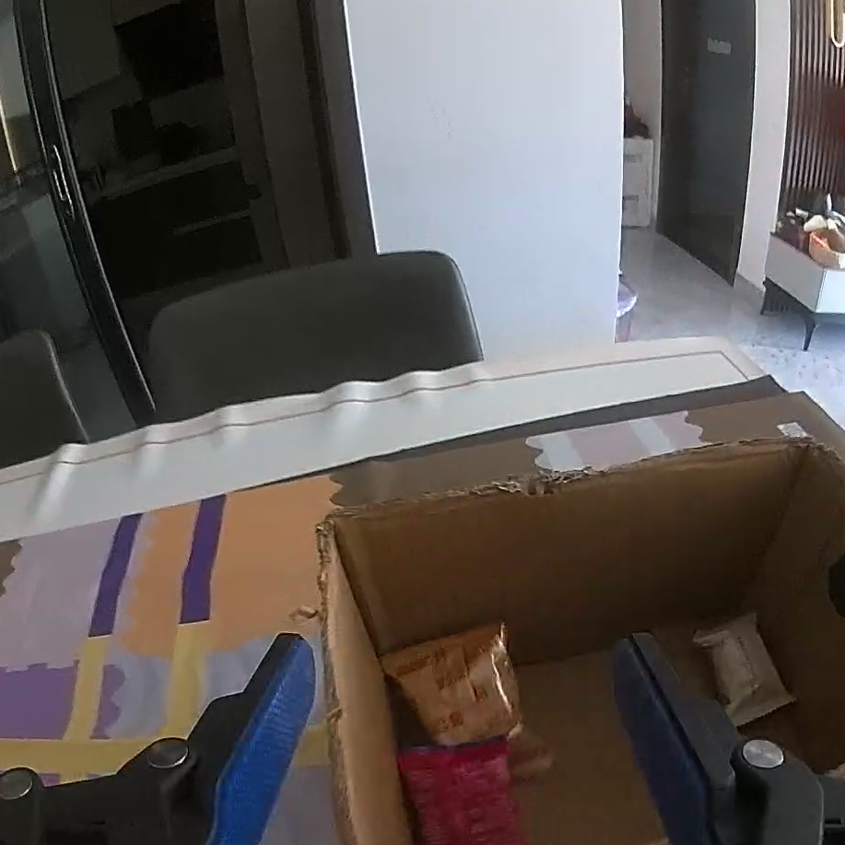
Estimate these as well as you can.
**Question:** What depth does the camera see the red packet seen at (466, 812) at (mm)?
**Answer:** 238

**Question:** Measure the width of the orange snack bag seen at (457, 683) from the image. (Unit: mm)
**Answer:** 54

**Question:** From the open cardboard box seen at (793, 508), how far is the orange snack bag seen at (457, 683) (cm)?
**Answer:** 19.2

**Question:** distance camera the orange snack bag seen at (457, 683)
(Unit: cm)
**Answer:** 26.1

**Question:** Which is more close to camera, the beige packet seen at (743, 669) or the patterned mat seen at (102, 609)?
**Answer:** beige packet

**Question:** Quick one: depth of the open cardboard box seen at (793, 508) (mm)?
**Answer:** 256

